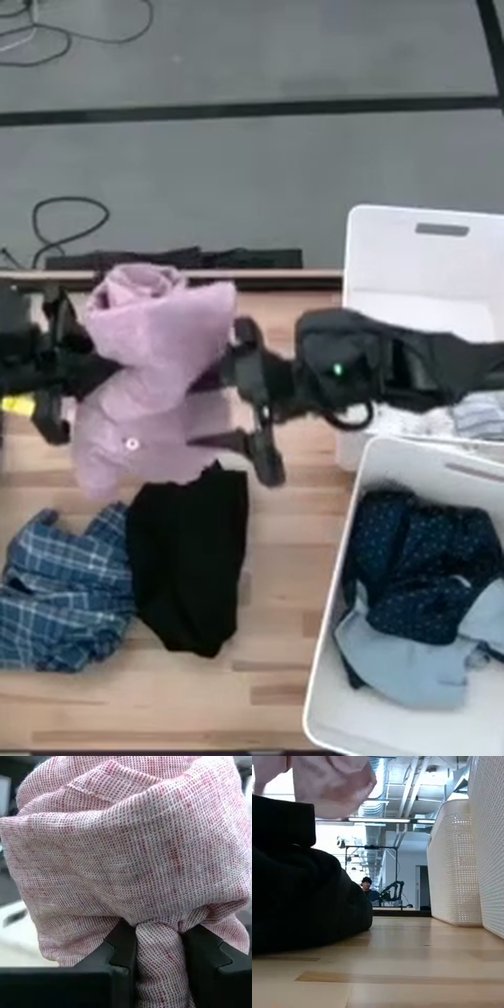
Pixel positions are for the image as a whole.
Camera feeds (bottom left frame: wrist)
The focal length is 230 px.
Input: What's the straight distance from the pink woven fabric garment at (x=133, y=854) over to the spot at (x=194, y=854)?
Output: ~0.021 m
Input: What's the range from the camera to the pink woven fabric garment at (x=133, y=854)?
Output: Its depth is about 0.075 m.
Input: What is the depth separation between the spot at (x=227, y=975) and the spot at (x=203, y=803), the farther of the two?
Output: Roughly 0.024 m farther from the camera.
